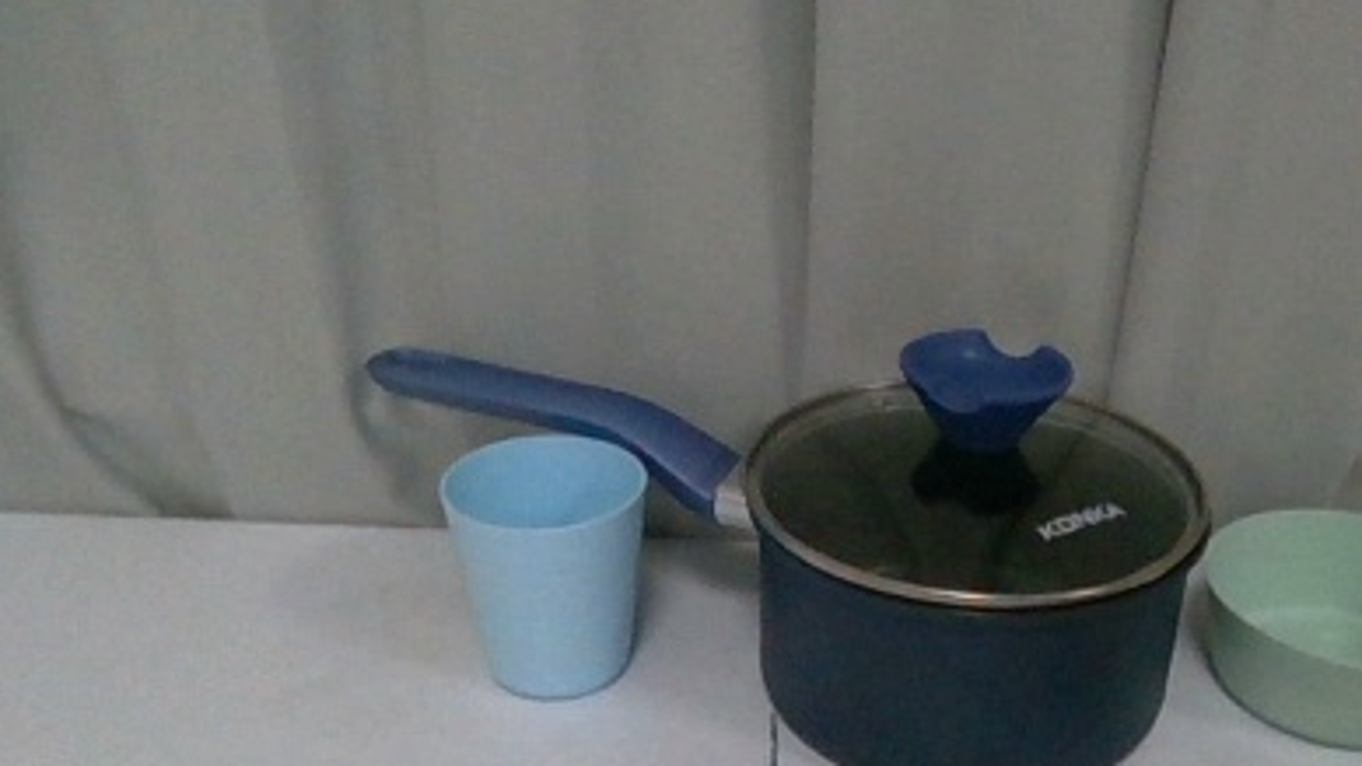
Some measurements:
Prompt: Would turning the camera right reduce the error in centring the saucepan?
Response: yes

Prompt: If the camera swivels sideways, in which direction, right or left, is the saucepan lost before it is ever centred?
Response: left

